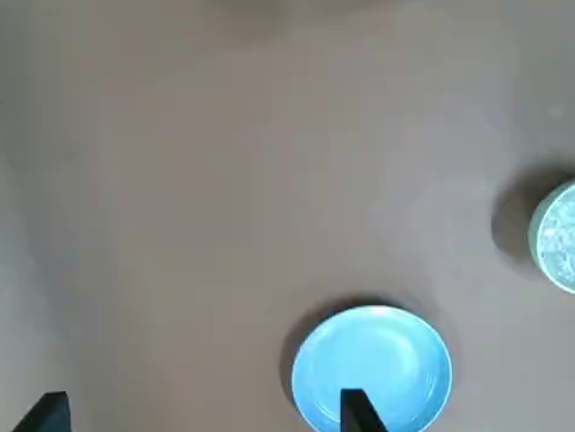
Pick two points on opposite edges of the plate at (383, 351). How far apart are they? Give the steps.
True span ≈ 19.4 cm
Opposite edges: (292, 375), (452, 372)
Apparent span = sqrt((452 - 292)^2 + (375 - 372)^2) = 160 px
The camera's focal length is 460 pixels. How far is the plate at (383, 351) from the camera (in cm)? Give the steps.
Depth = focal length * true span / apparent span = 460 * 19.4 / 160 = 55.8 cm
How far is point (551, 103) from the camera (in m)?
0.513
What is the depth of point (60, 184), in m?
0.562
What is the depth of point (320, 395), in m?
0.590
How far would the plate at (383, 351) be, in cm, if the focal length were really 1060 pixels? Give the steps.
Depth = focal length * true span / apparent span = 1060 * 19.4 / 160 = 128.5 cm
